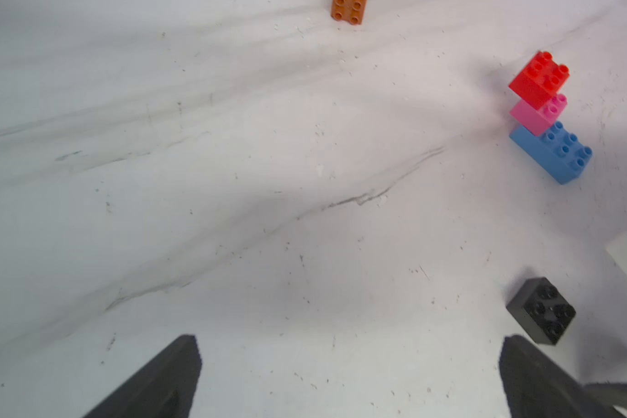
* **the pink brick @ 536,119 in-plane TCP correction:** Right by 155 mm; up by 13 mm.
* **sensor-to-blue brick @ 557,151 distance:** 269 mm.
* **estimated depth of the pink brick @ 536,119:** 261 mm.
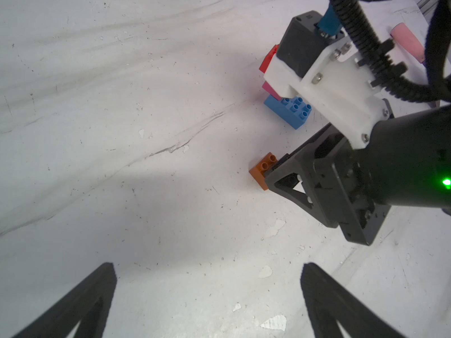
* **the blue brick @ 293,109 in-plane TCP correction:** Right by 117 mm; up by 34 mm.
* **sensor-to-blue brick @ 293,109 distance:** 270 mm.
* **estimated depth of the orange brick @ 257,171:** 238 mm.
